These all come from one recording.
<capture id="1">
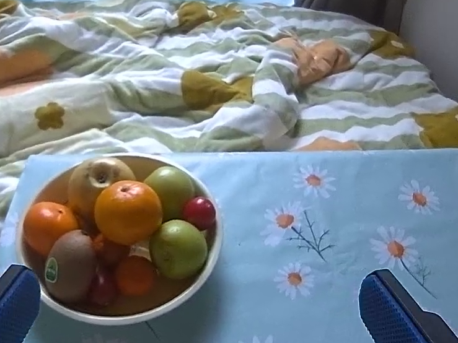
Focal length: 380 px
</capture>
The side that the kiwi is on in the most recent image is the left.
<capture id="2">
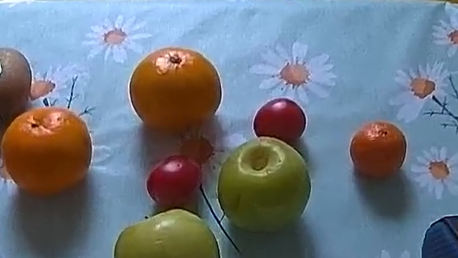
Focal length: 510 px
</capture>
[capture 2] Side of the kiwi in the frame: left.
